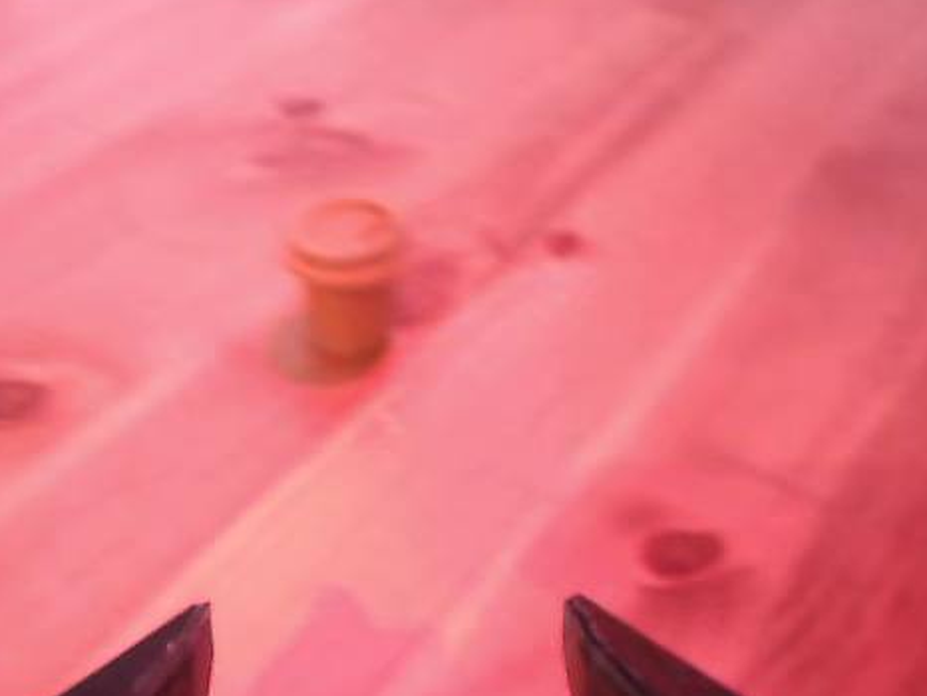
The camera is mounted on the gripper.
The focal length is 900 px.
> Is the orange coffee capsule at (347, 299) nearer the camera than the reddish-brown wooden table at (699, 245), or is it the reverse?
the orange coffee capsule
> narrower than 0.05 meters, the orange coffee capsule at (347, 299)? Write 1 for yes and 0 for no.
1
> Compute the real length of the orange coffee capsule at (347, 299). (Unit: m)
0.037 meters
